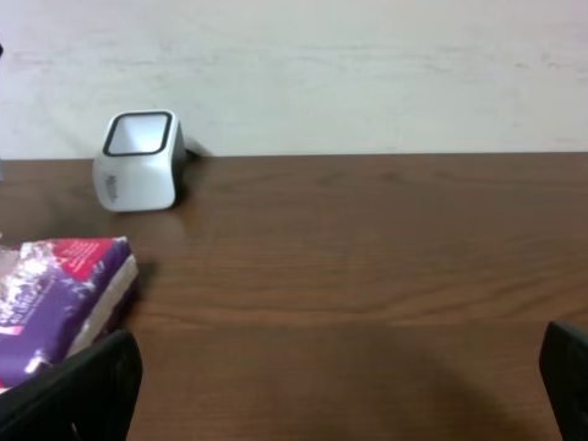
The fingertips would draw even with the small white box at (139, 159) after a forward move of 363 mm.
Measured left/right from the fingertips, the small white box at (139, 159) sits 223 mm to the left.
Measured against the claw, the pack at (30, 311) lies left.
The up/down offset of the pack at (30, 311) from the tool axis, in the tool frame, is 88 mm down.
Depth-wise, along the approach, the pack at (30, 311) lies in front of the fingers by 132 mm.
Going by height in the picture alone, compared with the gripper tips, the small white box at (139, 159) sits higher.
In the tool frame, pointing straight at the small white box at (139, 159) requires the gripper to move down.
